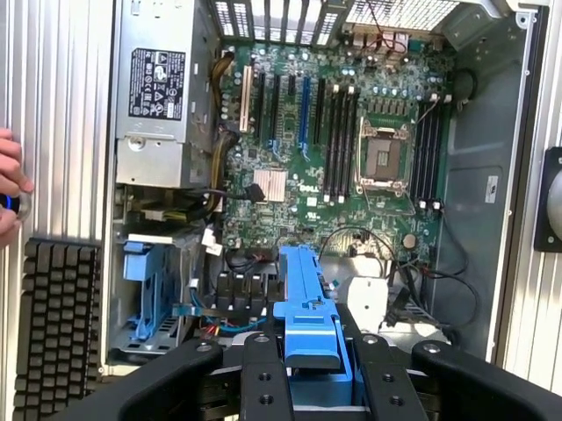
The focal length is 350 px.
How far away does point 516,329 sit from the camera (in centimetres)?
53.7

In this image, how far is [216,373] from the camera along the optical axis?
9.6cm

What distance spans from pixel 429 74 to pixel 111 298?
0.493 m

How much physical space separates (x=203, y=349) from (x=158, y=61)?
305mm

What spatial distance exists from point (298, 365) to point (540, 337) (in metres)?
0.611

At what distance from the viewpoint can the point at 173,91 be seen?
0.328 m

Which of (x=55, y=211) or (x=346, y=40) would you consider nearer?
(x=346, y=40)

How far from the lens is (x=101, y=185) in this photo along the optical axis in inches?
19.69

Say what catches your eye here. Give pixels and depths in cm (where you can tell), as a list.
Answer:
- blue carrier (307, 298)
- black keyboard (57, 324): 47.9 cm

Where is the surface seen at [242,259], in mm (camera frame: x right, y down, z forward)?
(-55, 65, 502)

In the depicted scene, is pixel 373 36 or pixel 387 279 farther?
pixel 387 279

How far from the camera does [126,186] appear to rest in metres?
0.355

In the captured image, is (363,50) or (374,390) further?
(363,50)

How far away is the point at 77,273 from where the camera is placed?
0.477m

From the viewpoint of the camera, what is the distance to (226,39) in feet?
1.531

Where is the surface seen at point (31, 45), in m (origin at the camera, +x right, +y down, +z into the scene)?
(-0.352, -0.239, 0.482)

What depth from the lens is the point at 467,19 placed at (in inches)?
14.72

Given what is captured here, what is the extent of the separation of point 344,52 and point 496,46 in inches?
7.17
